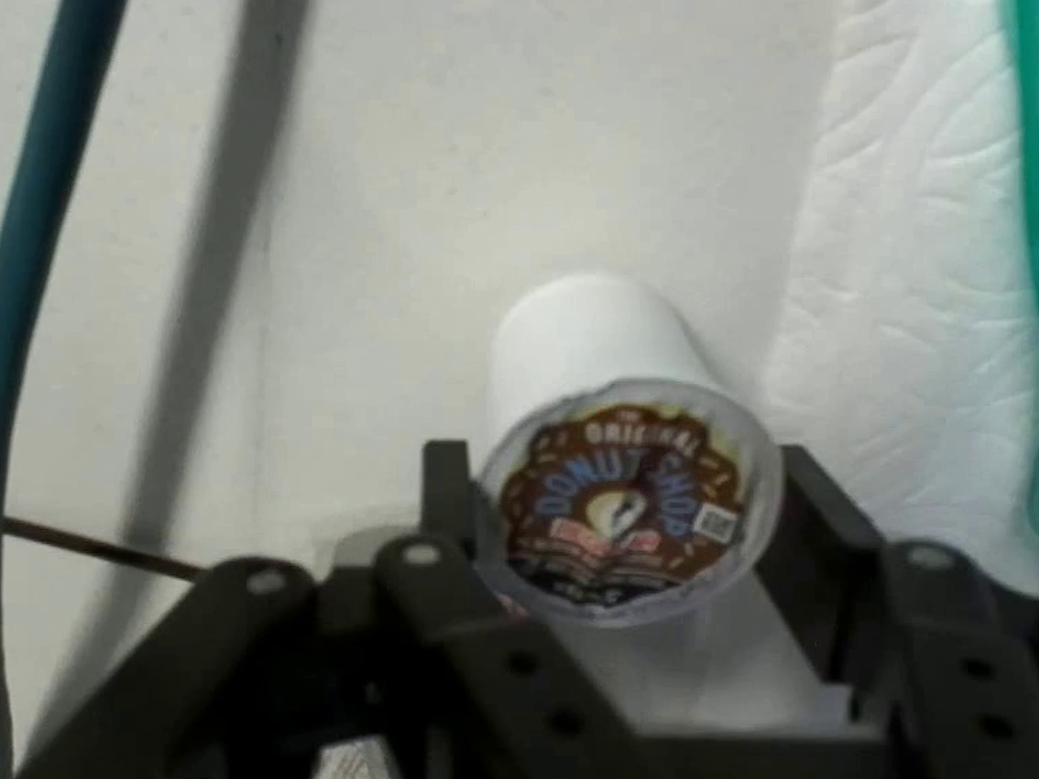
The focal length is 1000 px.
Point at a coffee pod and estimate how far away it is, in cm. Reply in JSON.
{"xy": [630, 481], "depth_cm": 15.1}
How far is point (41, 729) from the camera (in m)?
0.27
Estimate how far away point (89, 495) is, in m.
0.22
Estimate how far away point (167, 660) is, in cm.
10.2
